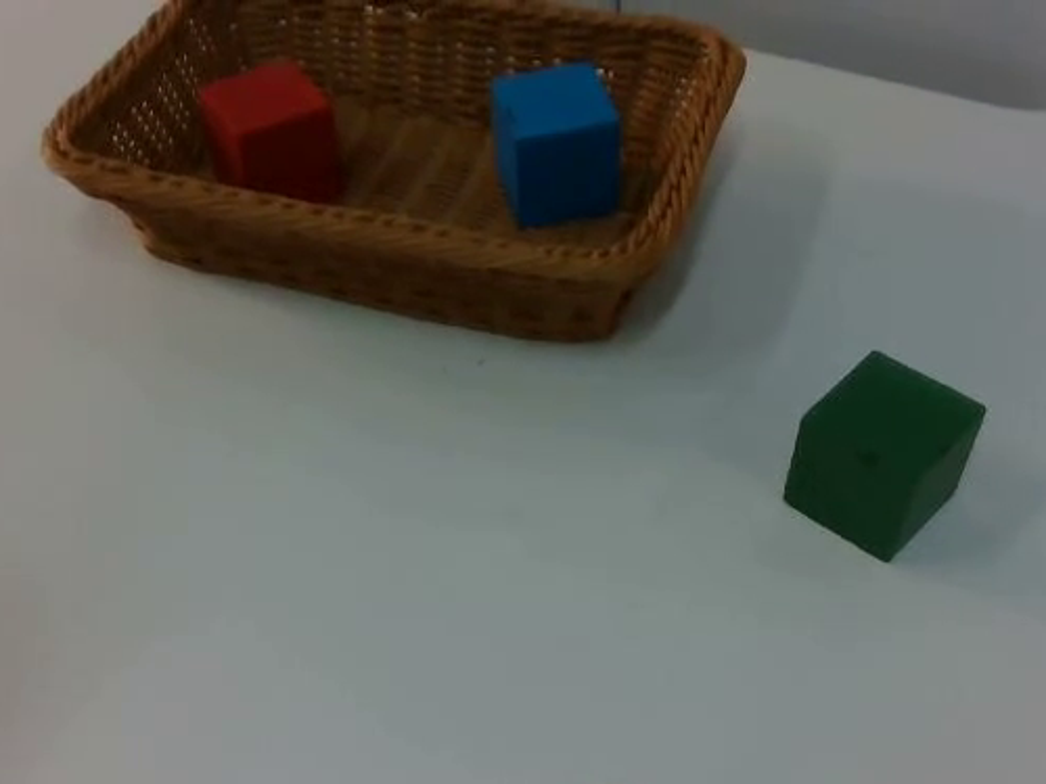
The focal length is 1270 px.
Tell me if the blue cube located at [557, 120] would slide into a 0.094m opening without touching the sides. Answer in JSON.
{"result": true}
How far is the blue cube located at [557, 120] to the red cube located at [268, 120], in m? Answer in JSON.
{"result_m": 0.131}
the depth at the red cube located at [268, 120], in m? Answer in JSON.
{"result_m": 0.581}
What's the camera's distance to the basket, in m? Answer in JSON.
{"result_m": 0.523}
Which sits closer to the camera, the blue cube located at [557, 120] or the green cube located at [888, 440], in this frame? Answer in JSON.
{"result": "green cube"}
